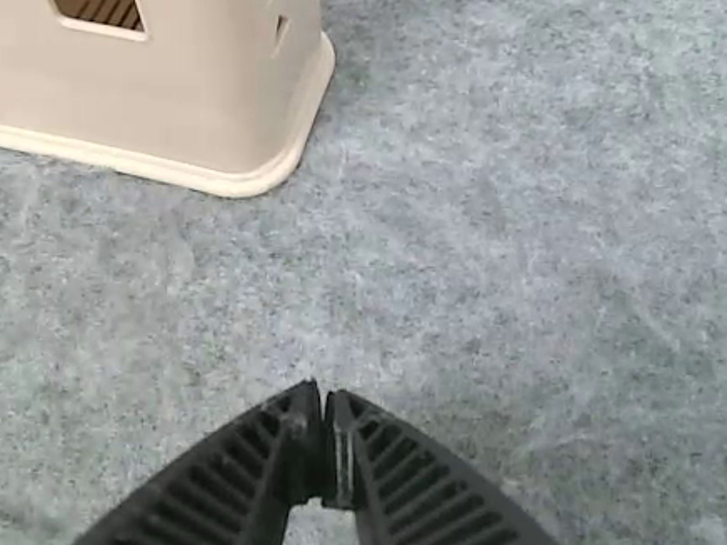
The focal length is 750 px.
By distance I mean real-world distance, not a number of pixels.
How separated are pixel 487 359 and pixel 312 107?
0.299 ft

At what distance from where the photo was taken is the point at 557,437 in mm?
178

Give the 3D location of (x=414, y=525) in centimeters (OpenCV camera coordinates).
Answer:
(0.6, 3.2, 9.5)

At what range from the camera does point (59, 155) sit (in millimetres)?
216

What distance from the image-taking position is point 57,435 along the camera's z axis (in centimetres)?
17.9

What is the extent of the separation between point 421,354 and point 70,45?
11.2 cm

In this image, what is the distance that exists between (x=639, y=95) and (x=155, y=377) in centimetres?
16.4

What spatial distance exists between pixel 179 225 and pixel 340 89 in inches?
2.62

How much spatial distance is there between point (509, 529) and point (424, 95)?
16.2cm

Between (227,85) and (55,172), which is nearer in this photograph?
(227,85)

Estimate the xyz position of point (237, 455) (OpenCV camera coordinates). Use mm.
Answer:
(-18, 27, 111)

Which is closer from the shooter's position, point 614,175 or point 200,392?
point 200,392

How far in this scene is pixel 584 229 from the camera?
0.206 metres

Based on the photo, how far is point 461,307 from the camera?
195 millimetres

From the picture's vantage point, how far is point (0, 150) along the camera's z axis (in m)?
0.218

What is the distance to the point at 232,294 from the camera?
19.7 cm

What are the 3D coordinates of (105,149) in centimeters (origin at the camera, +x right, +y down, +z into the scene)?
(-7.2, -3.5, 21.2)

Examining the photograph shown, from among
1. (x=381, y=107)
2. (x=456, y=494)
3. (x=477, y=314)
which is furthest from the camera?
(x=381, y=107)

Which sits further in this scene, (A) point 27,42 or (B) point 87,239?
(B) point 87,239

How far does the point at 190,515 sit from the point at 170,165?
0.443 ft

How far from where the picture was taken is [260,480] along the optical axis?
10.4 cm

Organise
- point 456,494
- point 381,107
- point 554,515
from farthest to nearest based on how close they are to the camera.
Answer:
point 381,107
point 554,515
point 456,494

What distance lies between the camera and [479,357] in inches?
7.41
